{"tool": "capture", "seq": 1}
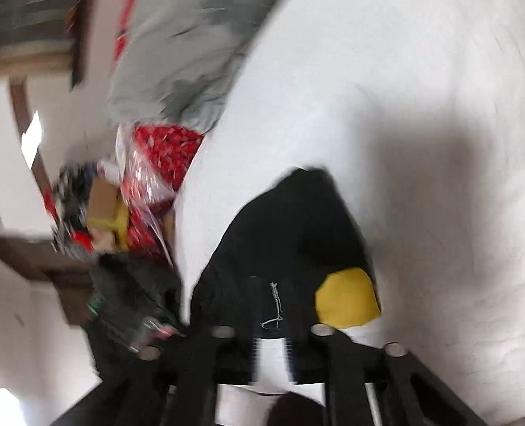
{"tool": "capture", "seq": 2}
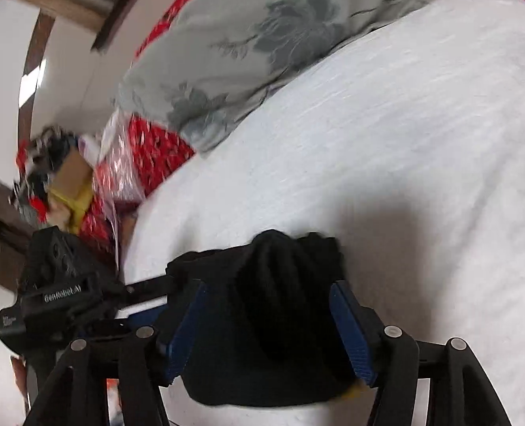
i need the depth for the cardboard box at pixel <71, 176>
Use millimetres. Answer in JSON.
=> {"value_mm": 789}
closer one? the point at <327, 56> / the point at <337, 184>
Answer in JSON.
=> {"value": "point at <337, 184>"}
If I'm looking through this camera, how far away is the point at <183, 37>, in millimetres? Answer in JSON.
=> {"value_mm": 290}
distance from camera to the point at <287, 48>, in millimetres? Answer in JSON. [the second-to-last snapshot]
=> {"value_mm": 256}
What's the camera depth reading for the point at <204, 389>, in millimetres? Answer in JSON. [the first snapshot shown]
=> {"value_mm": 53}
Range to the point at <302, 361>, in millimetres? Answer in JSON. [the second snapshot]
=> {"value_mm": 149}
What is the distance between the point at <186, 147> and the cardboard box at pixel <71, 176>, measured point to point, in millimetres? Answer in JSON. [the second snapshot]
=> {"value_mm": 628}
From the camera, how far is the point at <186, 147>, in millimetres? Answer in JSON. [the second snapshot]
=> {"value_mm": 614}
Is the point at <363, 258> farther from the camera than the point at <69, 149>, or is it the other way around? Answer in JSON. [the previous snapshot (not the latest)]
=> {"value": "point at <69, 149>"}
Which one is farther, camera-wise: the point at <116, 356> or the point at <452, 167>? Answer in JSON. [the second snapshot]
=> {"value": "point at <452, 167>"}
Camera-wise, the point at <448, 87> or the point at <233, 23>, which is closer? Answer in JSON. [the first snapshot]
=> {"value": "point at <448, 87>"}
